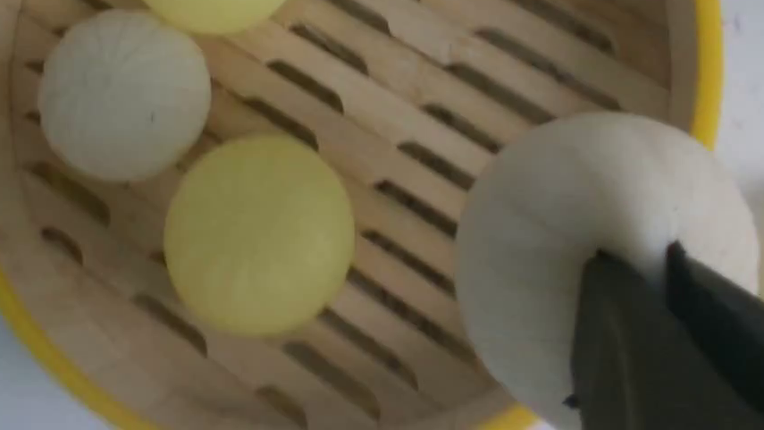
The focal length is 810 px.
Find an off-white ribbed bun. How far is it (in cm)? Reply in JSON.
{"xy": [607, 182], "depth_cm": 10.9}
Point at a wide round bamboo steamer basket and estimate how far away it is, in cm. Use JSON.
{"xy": [499, 8], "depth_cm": 25.0}
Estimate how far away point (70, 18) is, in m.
0.27
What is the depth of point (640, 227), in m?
0.10
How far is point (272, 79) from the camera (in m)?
0.26
